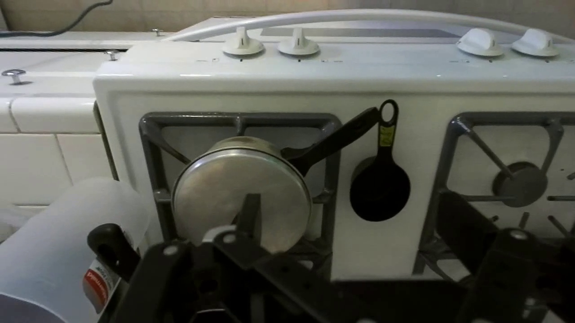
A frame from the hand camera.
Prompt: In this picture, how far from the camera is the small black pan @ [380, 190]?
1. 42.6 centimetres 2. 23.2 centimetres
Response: 1

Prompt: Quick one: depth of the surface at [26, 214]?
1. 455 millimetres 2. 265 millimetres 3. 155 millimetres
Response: 1

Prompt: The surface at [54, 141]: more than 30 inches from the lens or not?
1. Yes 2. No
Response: 2

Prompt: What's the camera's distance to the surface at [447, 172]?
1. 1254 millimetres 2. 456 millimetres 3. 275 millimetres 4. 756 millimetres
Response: 2

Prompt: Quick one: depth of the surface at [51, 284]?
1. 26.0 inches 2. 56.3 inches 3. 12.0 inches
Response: 3

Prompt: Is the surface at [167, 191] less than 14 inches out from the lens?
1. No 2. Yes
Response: 1

